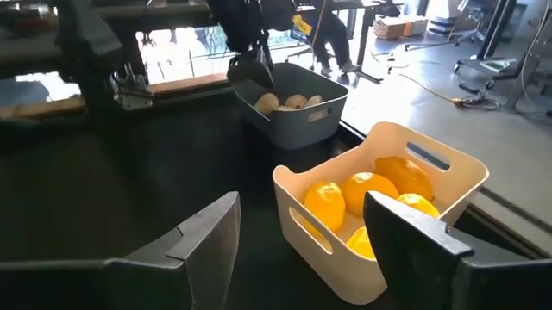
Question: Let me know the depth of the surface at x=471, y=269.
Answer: about 5.5cm

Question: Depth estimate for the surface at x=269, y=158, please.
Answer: about 43.6cm

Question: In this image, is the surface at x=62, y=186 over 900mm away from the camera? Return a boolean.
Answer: false

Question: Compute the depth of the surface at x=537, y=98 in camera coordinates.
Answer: about 259.6cm

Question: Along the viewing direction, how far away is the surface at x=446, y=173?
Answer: about 32.0cm

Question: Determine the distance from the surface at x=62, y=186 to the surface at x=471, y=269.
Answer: about 47.1cm

